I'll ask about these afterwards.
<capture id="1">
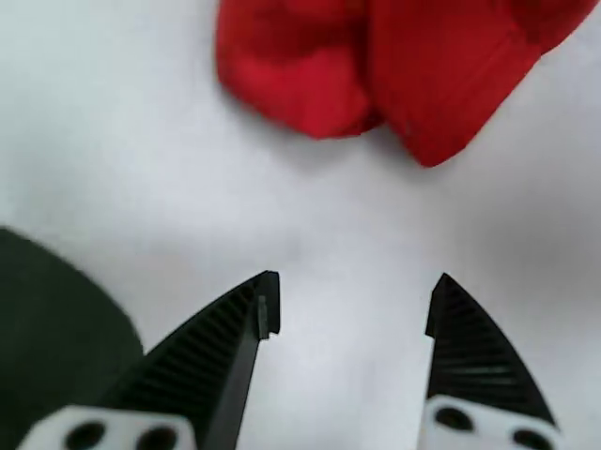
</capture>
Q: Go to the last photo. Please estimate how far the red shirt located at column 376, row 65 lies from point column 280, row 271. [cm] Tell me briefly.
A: About 8.9 cm apart.
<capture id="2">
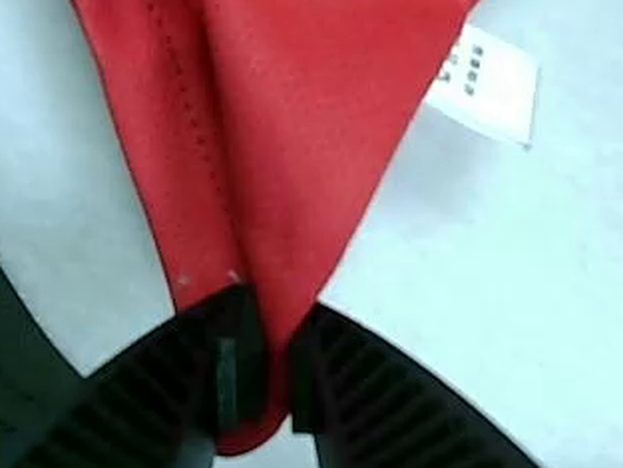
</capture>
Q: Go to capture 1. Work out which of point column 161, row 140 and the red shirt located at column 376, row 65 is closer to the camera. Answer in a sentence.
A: It looks like the red shirt located at column 376, row 65 is nearer.
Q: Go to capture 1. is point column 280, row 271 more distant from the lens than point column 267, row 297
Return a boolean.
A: true
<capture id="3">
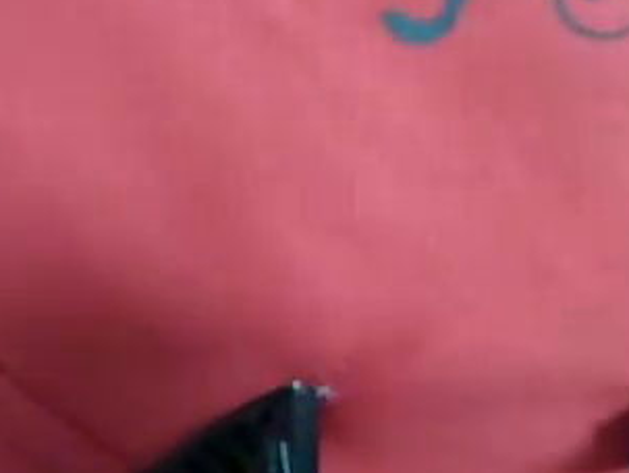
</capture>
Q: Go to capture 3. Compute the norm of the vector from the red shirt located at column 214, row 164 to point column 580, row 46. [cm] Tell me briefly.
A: Estimated: 4.1 cm.
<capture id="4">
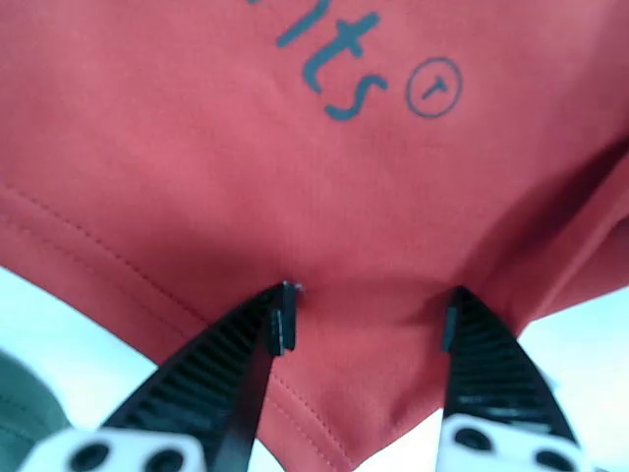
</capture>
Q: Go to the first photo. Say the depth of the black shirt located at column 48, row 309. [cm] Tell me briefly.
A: About 17.2 cm.
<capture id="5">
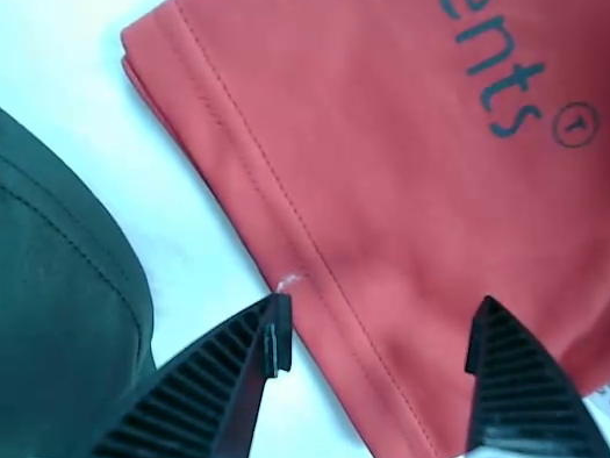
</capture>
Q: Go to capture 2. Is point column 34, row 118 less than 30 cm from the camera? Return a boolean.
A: true
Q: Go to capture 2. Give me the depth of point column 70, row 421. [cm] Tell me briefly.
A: 10.1 cm.
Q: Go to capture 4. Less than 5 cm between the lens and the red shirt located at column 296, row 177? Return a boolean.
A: false
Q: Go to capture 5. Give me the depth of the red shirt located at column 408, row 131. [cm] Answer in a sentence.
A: It's 14.1 cm away.
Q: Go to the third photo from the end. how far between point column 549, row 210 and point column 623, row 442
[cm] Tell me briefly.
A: Best guess: 3.7 cm.
